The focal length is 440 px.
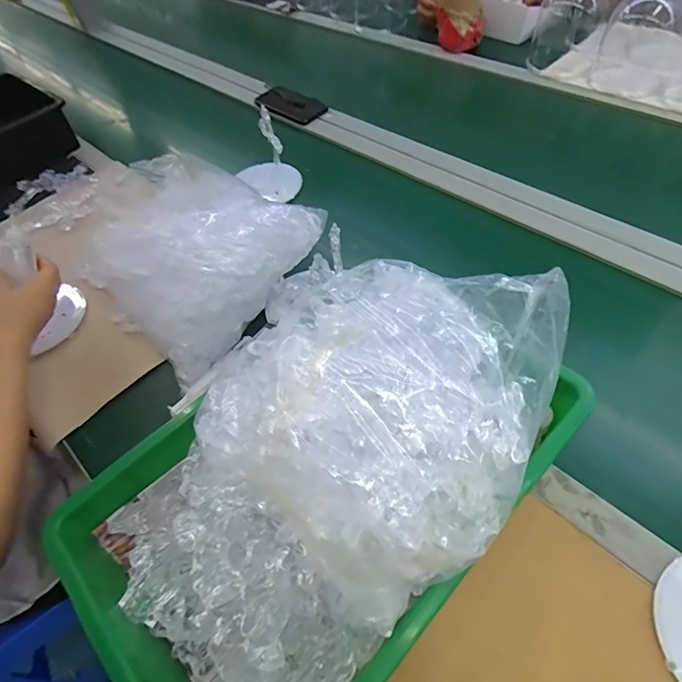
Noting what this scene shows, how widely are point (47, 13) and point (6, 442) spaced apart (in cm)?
105.8

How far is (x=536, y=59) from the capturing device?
89.1cm

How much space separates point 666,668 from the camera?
0.338 m

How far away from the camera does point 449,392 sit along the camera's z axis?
31.3cm

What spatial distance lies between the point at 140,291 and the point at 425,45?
0.976 meters

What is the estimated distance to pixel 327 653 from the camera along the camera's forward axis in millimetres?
329

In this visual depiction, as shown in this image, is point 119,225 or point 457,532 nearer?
point 457,532

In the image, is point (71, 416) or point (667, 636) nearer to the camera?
point (667, 636)

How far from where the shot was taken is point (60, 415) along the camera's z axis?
0.509 metres

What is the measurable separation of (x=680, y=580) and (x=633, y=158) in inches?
32.22

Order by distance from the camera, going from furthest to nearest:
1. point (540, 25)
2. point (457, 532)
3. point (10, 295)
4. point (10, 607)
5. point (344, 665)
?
point (540, 25), point (10, 607), point (10, 295), point (344, 665), point (457, 532)

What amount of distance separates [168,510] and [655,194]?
3.485 feet

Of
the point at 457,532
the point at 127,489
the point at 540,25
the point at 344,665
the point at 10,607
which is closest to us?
the point at 457,532

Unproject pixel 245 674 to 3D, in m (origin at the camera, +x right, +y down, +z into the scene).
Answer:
(-0.070, 0.246, 0.325)

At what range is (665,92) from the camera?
0.795m

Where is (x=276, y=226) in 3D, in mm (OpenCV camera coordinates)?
(-74, -130, 501)

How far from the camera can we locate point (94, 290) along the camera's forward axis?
0.668 m

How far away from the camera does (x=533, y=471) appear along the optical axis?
0.357m

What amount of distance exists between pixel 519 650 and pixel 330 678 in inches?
5.88

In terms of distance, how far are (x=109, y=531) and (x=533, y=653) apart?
14.74 inches

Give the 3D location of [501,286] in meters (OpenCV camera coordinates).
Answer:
(0.121, -0.041, 0.333)

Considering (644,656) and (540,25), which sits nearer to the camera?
(644,656)

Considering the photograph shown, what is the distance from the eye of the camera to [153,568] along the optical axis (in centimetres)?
36.5
